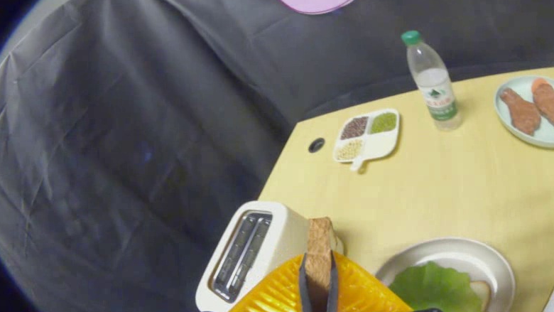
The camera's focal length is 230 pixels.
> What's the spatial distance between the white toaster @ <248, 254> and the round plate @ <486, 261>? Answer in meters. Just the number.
0.313
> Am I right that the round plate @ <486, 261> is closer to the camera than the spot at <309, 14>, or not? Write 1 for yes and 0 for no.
1
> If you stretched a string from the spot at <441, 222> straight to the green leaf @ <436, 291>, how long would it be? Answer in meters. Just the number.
0.129
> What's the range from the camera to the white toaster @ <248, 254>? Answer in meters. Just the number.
0.274
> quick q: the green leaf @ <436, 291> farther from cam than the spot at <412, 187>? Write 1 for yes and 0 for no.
0
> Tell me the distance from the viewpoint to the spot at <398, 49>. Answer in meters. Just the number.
0.480
